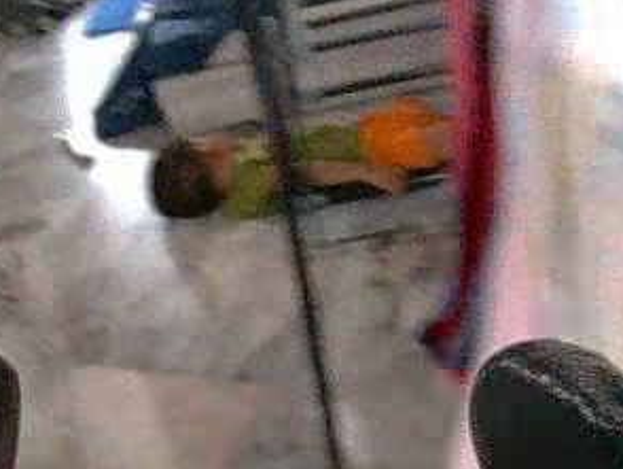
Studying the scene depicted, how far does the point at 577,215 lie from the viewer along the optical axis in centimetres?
25.6

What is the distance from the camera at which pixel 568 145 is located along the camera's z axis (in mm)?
256

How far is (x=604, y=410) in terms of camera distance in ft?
0.26

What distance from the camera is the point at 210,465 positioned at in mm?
1063

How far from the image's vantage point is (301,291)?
849 millimetres

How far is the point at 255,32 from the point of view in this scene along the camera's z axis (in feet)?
2.58

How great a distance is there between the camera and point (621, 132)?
0.760 ft

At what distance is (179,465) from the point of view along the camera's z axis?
3.513ft

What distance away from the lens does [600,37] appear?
243 millimetres
